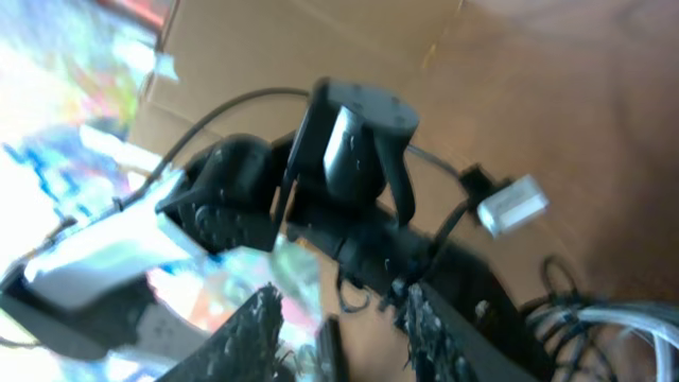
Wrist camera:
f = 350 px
[INFO] point-to-point distance the surface at x=54, y=149–the surface at x=37, y=208: 189mm.
[INFO] sensor-to-surface at x=308, y=92 distance: 904mm.
[INFO] the surface at x=37, y=208 depth beyond the surface at x=661, y=154: 663mm.
[INFO] range to the surface at x=268, y=120: 921mm.
